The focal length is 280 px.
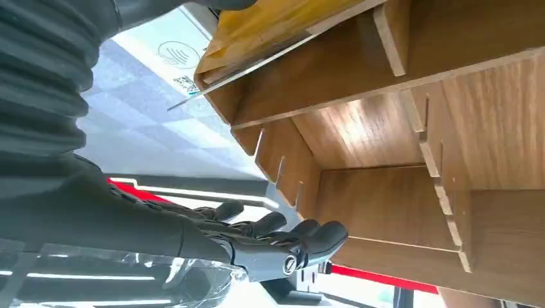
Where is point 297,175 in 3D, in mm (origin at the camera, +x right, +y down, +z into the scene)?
(19, 15, 208)

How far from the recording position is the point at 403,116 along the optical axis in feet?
0.544

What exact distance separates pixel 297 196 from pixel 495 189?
5.08 inches

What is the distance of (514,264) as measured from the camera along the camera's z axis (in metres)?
0.156

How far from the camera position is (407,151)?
186mm

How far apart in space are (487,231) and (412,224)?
0.045m

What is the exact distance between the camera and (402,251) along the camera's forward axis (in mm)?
195

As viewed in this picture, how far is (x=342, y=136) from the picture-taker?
7.77 inches

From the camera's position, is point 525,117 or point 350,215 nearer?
point 525,117

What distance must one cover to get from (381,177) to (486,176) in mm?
62

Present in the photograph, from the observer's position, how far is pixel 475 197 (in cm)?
18.2

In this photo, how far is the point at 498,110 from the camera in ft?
0.455

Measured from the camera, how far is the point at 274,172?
0.188 m

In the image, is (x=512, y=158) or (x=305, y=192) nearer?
(x=512, y=158)

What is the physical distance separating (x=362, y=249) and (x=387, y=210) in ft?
0.136

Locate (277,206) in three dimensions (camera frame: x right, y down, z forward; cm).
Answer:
(5.6, 65.5, 361.7)

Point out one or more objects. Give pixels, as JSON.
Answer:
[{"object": "thin card", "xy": [262, 63]}]
